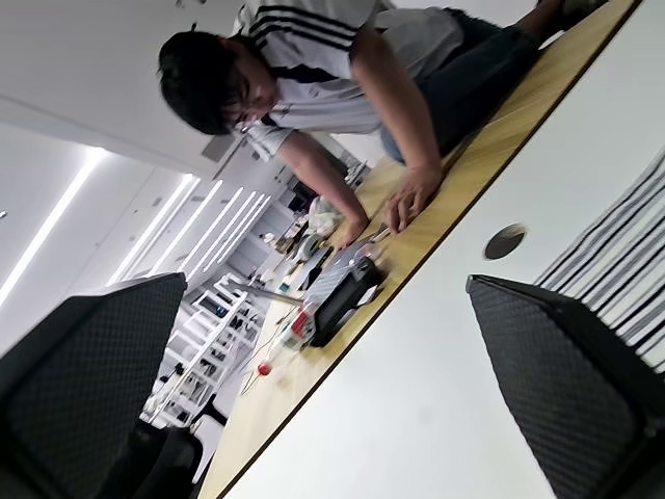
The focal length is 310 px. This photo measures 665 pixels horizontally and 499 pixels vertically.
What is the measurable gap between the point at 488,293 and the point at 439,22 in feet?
3.38

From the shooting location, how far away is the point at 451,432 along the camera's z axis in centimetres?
23.4

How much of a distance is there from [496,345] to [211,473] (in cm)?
73.9

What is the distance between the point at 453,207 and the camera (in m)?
0.51

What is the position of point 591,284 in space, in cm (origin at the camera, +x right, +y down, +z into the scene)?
(17.6, 1.2, 21.4)

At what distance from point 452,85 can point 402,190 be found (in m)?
0.25

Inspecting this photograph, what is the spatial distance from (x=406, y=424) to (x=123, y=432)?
0.26 meters

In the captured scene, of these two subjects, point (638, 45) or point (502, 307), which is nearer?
point (502, 307)

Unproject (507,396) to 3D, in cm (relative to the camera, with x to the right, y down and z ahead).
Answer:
(4.3, 3.2, 7.8)

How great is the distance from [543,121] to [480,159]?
4.26 inches

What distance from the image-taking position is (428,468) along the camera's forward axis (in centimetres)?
23.0

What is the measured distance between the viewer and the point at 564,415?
56mm

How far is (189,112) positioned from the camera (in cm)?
71.3

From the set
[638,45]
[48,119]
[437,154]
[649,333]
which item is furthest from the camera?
[48,119]

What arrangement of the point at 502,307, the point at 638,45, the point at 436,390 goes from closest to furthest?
the point at 502,307 < the point at 436,390 < the point at 638,45

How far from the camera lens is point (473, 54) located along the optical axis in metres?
0.69

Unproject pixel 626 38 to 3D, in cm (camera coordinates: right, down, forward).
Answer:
(37.4, -29.0, 39.0)

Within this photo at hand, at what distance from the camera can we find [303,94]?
832 millimetres

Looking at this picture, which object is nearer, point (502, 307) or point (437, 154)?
point (502, 307)

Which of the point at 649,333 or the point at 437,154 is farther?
the point at 437,154

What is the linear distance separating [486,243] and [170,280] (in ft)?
1.16

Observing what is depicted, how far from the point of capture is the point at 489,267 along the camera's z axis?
0.33 m

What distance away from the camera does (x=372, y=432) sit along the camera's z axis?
31.0 cm
